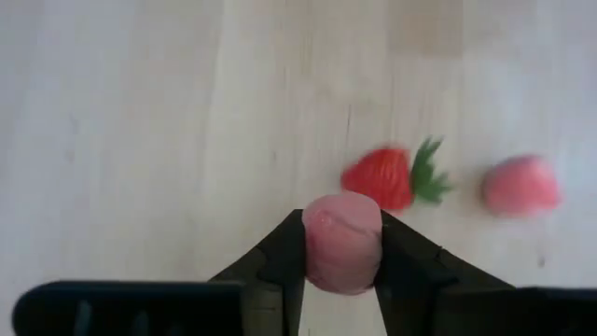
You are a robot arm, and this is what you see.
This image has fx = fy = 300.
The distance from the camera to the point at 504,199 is 149 mm.
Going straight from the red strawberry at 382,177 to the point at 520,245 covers 91 mm.
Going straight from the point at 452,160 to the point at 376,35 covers 81 mm.
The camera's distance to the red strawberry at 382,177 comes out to 130 mm.
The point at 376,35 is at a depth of 170 mm.
